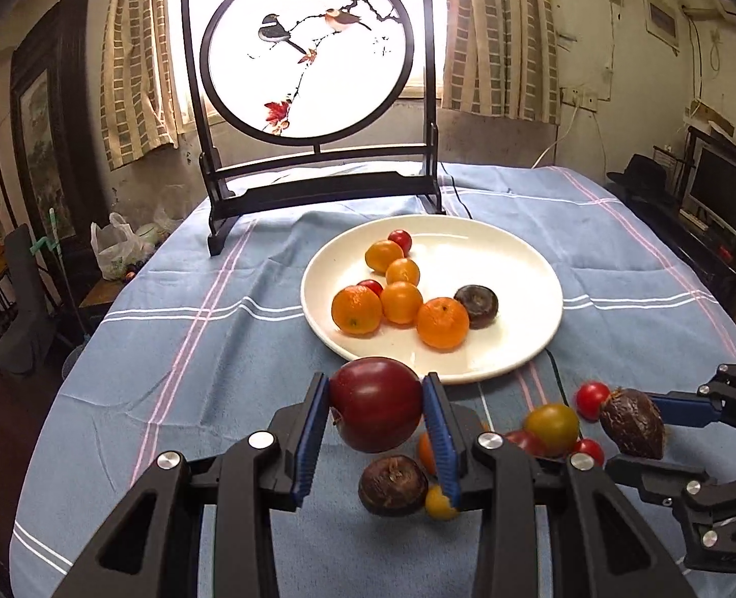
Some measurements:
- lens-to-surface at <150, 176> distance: 105 cm
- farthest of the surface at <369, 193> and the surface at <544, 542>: the surface at <369, 193>
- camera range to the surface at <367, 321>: 26 cm
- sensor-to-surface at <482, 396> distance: 23 cm
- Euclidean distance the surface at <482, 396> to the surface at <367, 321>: 11 cm
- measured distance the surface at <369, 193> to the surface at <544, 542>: 48 cm
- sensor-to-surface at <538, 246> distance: 39 cm
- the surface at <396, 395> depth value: 11 cm
